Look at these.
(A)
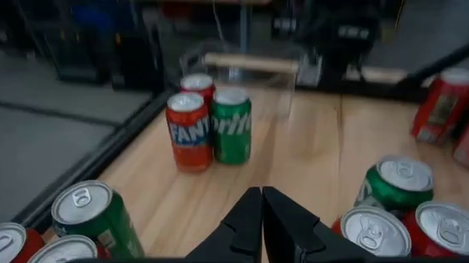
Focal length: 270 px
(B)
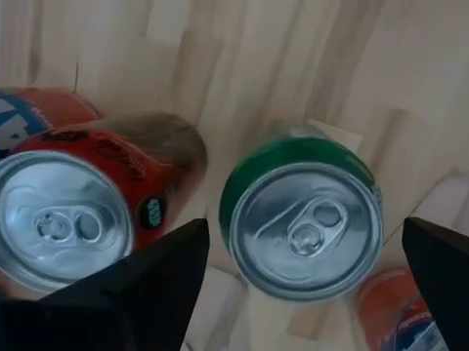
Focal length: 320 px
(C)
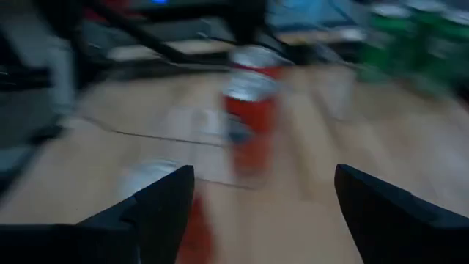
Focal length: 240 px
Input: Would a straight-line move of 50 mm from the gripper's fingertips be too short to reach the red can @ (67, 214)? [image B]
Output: Yes
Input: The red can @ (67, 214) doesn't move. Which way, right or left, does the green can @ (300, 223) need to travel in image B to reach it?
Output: Left
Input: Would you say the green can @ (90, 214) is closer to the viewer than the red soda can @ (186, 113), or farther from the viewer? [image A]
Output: Closer
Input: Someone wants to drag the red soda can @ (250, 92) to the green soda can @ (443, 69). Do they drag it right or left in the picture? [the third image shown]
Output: Right
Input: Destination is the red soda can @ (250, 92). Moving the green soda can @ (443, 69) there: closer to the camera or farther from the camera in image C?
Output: Closer
